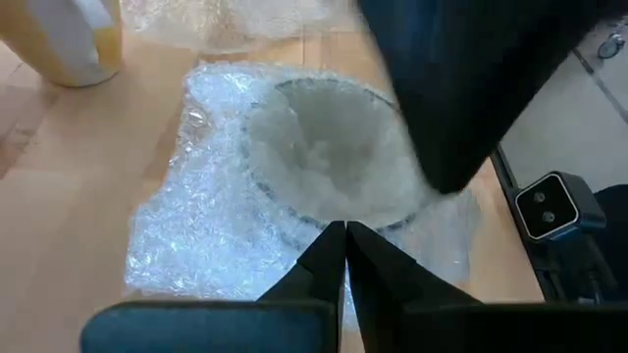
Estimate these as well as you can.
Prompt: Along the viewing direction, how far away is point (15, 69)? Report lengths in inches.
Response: 10 inches.

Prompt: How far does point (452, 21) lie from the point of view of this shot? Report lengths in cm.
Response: Estimated at 7 centimeters.

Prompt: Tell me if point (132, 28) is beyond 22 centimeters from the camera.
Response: yes

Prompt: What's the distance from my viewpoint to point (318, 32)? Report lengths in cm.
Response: 39 centimeters.

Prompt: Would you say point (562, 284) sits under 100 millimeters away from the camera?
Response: no

